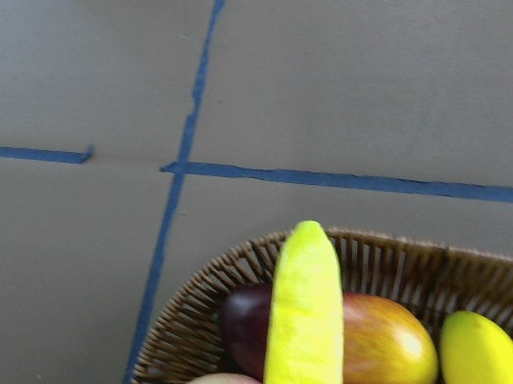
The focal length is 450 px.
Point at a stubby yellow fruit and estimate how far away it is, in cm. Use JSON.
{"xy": [304, 347], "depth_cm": 20.2}
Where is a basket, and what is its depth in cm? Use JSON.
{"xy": [437, 279], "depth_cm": 26.0}
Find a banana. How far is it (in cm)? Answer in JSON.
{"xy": [483, 364], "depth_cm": 21.4}
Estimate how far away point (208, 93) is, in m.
0.370
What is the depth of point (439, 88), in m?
0.314
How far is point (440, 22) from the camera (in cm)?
32.5
